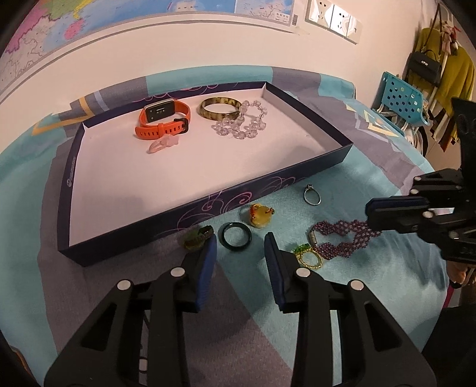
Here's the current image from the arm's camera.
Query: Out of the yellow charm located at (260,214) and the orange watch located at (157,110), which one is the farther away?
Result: The orange watch
